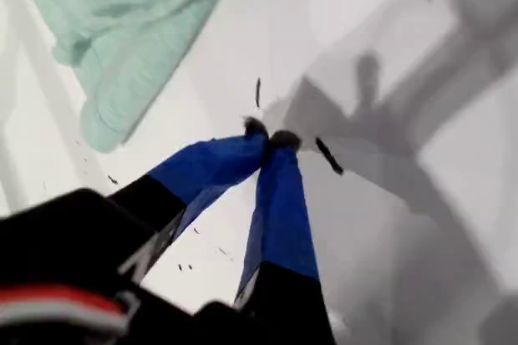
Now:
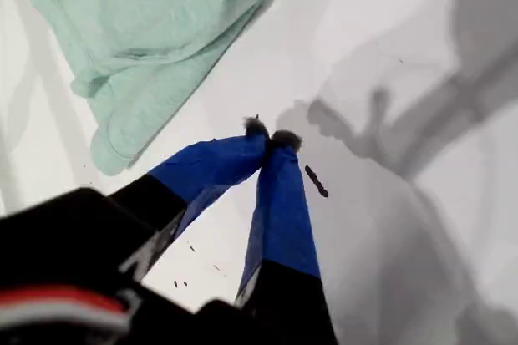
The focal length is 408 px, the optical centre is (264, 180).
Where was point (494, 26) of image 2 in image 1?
out of view
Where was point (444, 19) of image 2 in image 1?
out of view
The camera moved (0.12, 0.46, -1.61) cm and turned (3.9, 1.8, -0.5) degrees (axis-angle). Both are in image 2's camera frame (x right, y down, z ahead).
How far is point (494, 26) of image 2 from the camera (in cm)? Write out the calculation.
Same point in image 1: out of view, so can't triangulate
Depth ≈ 11.8 cm
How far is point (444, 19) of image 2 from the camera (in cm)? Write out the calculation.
Same point in image 1: out of view, so can't triangulate
Depth ≈ 12.5 cm
